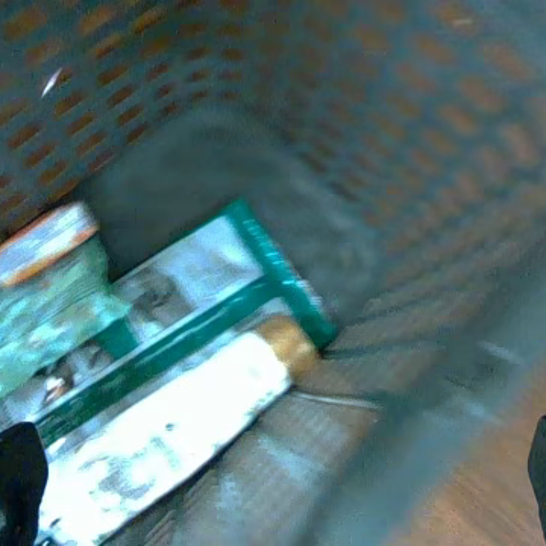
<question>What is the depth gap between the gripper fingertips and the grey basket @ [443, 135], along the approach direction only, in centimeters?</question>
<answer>The along-axis distance from the fingertips to the grey basket @ [443, 135] works out to 22.6 cm.</answer>
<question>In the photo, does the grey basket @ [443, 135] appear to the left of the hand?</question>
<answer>no</answer>
